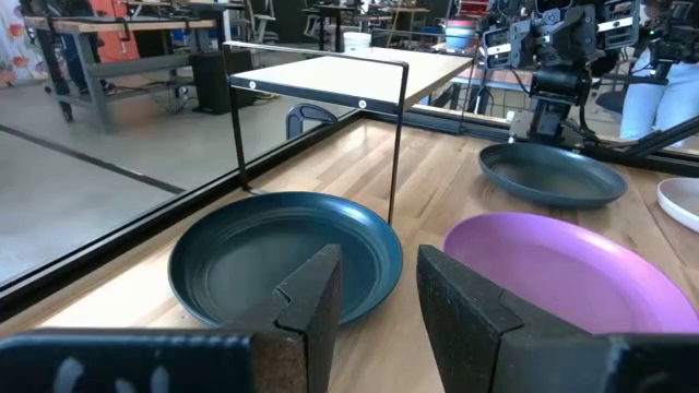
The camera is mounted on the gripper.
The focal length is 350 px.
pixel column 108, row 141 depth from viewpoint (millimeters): 2930
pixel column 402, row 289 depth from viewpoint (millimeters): 321
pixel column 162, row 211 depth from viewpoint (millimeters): 380
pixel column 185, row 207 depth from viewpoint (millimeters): 400
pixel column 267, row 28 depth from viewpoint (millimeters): 4934
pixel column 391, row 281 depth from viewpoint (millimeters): 291
